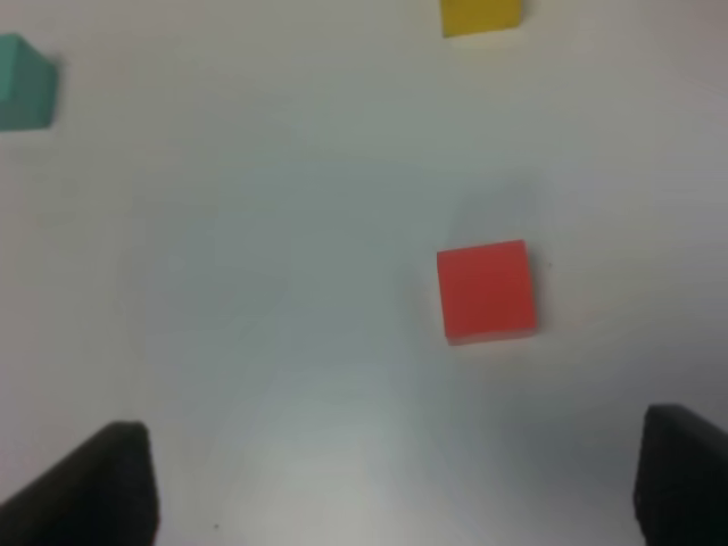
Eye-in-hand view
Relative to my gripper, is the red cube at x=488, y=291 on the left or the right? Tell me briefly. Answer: Going by the photo, right.
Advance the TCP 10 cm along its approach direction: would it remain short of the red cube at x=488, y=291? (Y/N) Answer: Y
